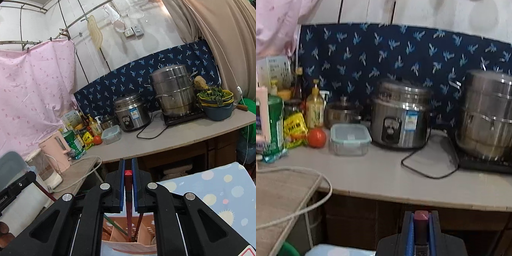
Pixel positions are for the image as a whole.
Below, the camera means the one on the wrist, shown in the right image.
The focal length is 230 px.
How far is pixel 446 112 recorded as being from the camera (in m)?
1.172

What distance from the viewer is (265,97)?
0.579 meters

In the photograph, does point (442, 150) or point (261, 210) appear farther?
point (442, 150)

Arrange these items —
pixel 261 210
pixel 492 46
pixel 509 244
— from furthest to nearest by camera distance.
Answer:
pixel 492 46 > pixel 509 244 > pixel 261 210

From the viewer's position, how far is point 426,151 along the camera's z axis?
95.9 cm

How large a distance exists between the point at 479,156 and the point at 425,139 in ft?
0.798

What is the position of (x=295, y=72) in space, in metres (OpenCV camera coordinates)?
(-0.487, -0.309, 1.181)

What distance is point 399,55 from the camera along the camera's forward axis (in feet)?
3.581

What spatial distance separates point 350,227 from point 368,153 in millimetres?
289

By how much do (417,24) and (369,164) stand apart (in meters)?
0.781

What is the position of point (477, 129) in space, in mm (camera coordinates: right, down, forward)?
(337, 2, 798)

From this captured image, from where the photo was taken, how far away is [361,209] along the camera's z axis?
797mm

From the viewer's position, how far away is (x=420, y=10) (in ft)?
3.661

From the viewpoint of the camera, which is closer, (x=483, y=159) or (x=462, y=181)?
(x=462, y=181)

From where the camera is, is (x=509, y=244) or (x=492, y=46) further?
(x=492, y=46)

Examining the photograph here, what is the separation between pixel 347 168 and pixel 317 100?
1.317 feet

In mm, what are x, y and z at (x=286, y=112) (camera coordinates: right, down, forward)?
(-412, -75, 930)

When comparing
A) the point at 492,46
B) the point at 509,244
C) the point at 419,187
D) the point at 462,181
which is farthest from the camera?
the point at 492,46

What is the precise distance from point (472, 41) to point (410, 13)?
355 mm

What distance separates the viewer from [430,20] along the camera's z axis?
1.125m

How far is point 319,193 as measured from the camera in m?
0.725

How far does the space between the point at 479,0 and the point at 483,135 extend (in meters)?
0.791

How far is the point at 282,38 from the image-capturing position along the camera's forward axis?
98.4 cm
